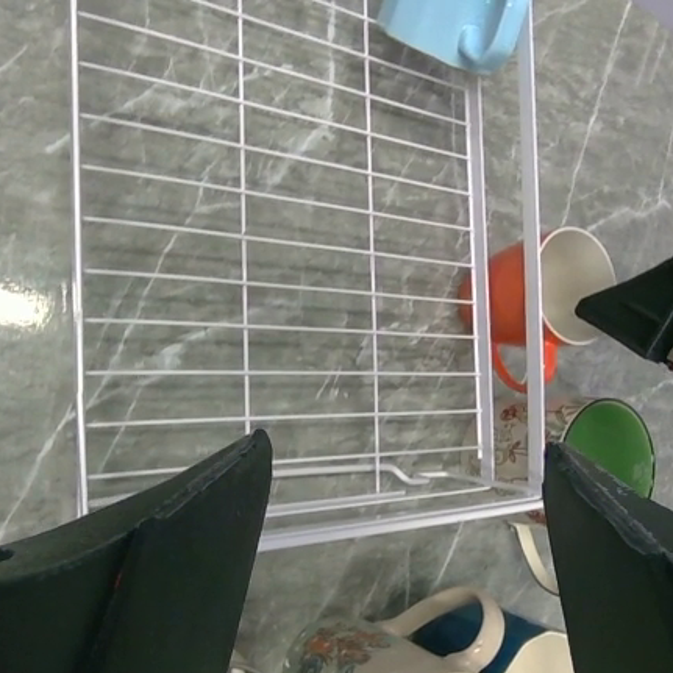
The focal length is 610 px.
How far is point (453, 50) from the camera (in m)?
0.38
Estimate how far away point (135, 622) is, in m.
0.08
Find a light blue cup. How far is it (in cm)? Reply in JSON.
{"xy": [472, 35], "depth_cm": 36.7}
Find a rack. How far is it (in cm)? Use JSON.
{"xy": [278, 164], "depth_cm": 41.3}
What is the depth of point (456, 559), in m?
0.49
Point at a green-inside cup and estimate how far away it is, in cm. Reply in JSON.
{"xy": [608, 430], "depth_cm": 45.7}
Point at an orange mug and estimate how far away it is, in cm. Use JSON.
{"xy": [576, 269], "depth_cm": 45.0}
